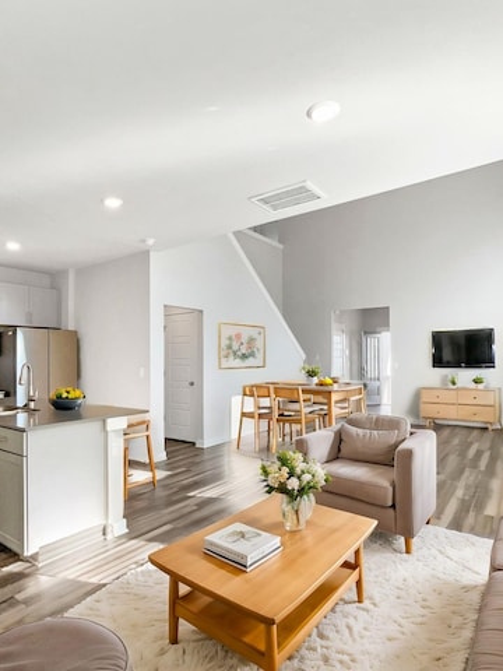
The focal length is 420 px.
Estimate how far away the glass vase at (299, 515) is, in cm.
214.6
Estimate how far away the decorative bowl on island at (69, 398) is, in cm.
336.9
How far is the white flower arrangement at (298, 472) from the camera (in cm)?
210.9
